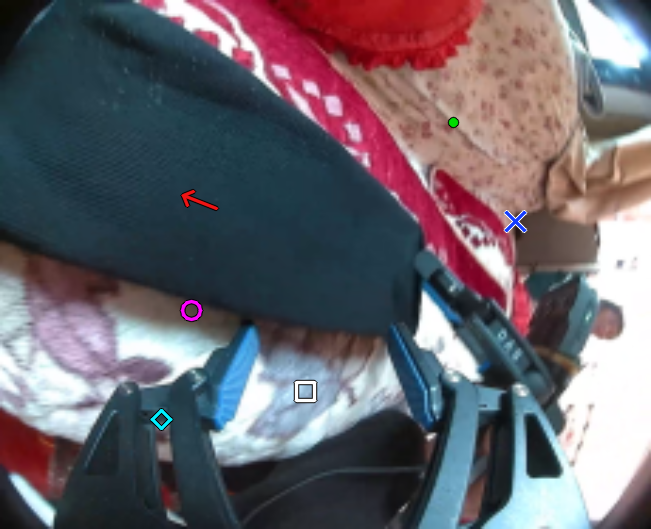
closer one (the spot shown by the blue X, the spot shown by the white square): The spot shown by the white square.
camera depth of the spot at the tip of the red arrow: 9 centimetres.
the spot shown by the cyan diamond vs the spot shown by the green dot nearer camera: The spot shown by the cyan diamond.
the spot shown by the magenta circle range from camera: 11 centimetres.
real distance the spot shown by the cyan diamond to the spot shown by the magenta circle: 6 centimetres.
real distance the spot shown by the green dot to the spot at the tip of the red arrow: 52 centimetres.
